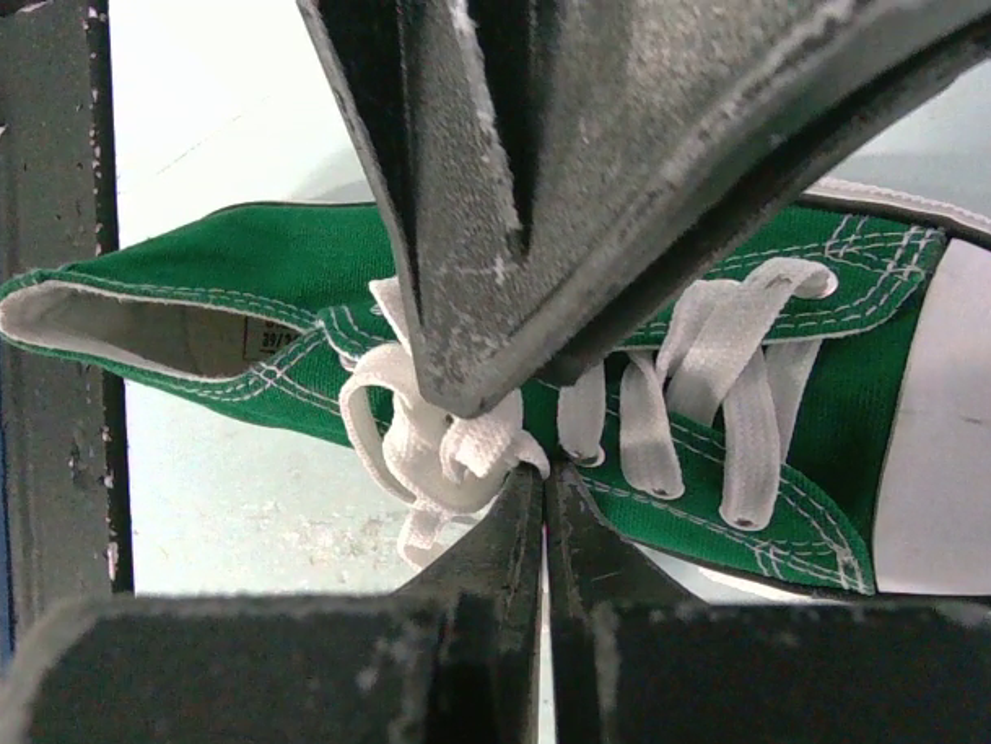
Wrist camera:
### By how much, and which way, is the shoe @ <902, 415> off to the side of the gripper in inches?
2.6 inches right

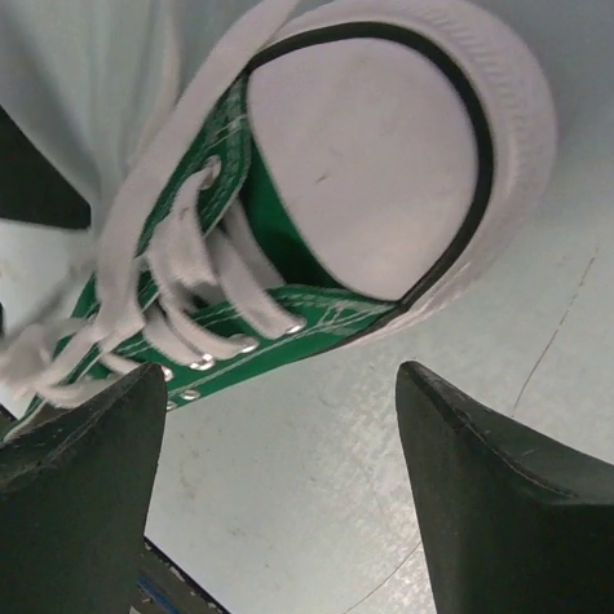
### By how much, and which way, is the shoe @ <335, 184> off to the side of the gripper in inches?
0.5 inches right

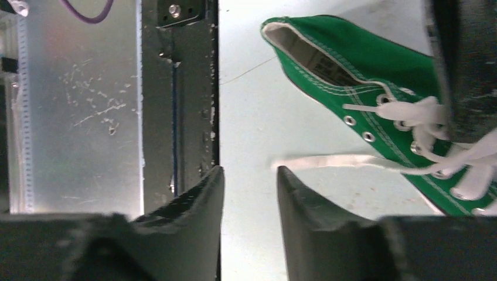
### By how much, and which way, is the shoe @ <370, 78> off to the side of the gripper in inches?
3.2 inches right

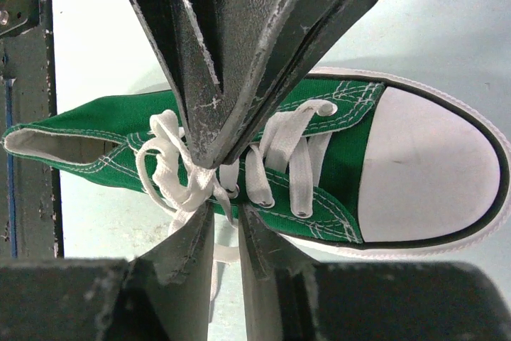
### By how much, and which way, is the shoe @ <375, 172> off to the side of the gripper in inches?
2.5 inches right

